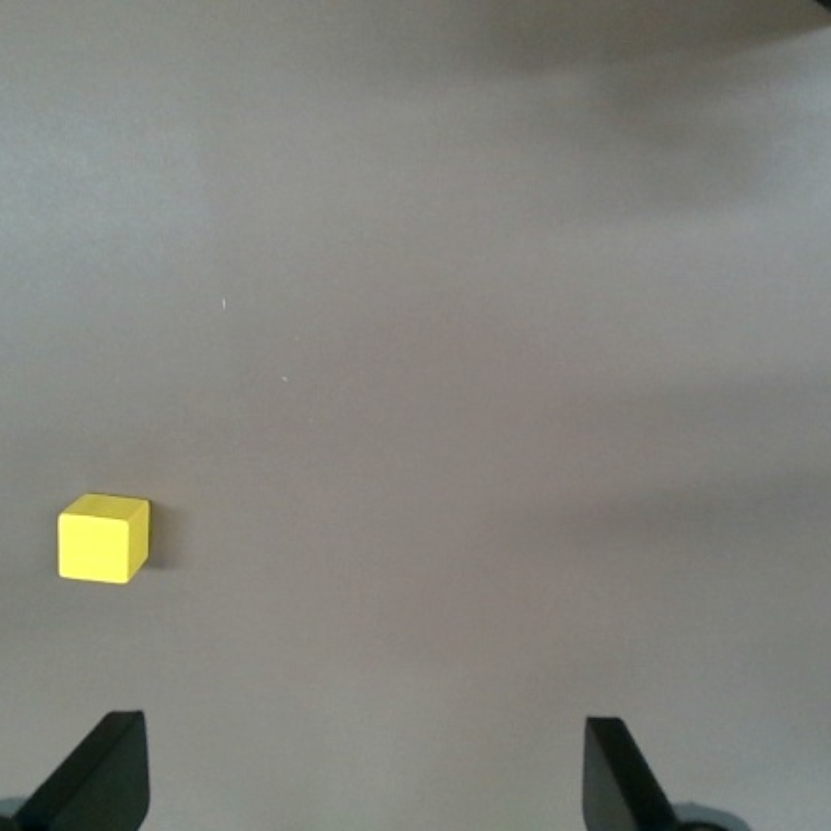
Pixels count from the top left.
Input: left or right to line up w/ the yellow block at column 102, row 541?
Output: left
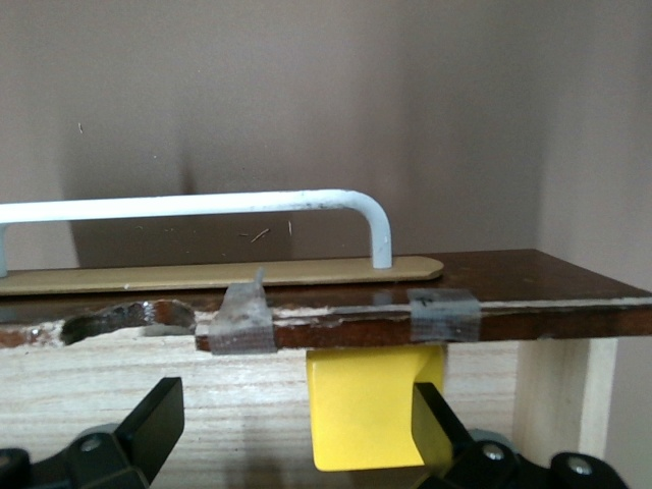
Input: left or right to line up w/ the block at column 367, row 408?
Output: right
